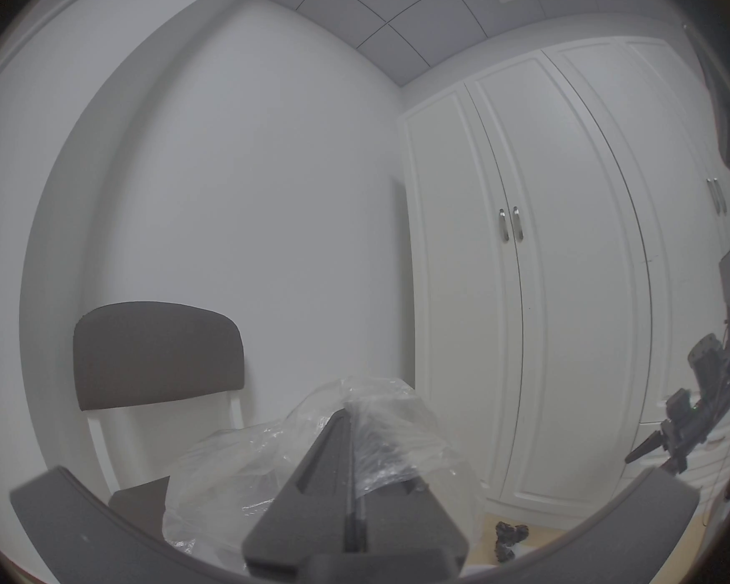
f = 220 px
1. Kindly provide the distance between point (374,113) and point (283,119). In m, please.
0.772 metres
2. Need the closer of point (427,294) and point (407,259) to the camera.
point (427,294)
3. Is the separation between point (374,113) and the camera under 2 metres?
yep
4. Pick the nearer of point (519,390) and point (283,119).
point (519,390)
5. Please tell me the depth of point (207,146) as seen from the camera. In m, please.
0.526 metres
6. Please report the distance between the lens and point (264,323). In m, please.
0.633 metres
